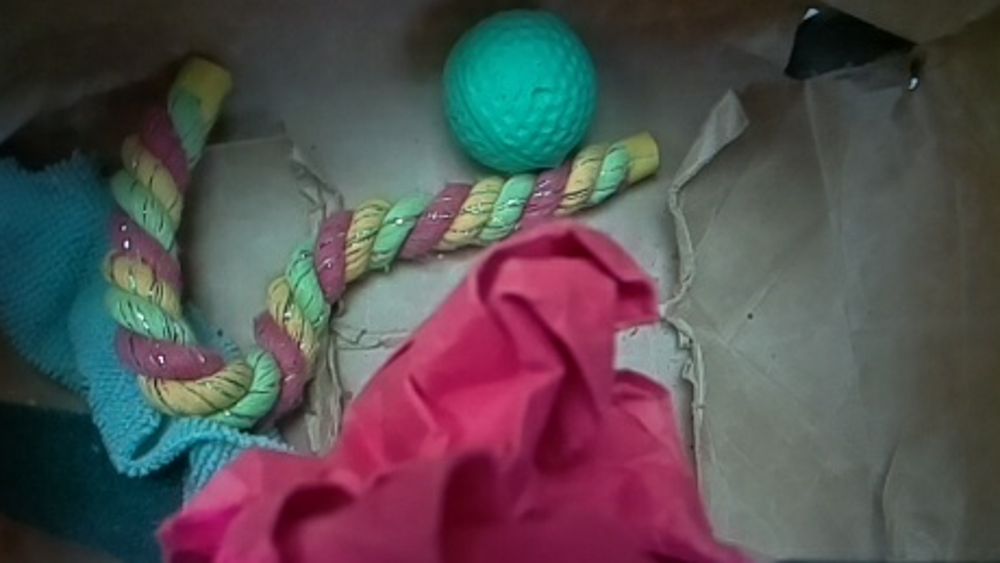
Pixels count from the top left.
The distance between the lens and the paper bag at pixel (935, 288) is 0.194 m.
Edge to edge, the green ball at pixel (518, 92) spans 0.042 m.
